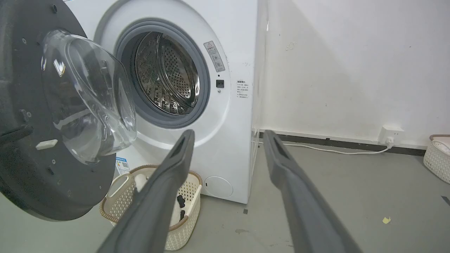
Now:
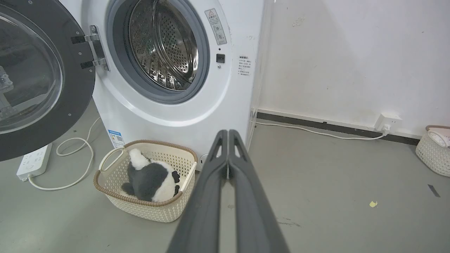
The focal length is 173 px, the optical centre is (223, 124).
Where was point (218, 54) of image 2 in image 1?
[217, 80]
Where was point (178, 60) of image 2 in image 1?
[181, 87]
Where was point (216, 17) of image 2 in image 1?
[214, 48]
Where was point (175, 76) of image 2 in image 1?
[178, 102]
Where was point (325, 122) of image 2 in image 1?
[327, 138]
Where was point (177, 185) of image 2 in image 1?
[182, 209]
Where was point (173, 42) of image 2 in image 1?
[176, 71]
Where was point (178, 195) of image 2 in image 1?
[184, 220]
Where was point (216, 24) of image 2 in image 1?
[214, 54]
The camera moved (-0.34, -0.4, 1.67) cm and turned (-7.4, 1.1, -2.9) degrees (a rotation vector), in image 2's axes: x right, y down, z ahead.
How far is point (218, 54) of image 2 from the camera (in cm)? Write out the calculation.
Match in image 1: (217, 80)
Lens distortion: small
With the camera's turn undone = (217, 80) rotated by (7.4, -1.1, 2.9) degrees = (216, 55)
Parallax in x = 216 − 218 = -2 px, too small to triangulate
Estimated depth ≈ 44.6 cm
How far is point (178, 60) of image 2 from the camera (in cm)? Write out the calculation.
Match in image 1: (181, 87)
Lens distortion: small
With the camera's turn undone = (181, 87) rotated by (7.4, -1.1, 2.9) degrees = (178, 60)
Parallax in x = 178 − 178 = 0 px, too small to triangulate
Estimated depth ≈ 87.0 cm
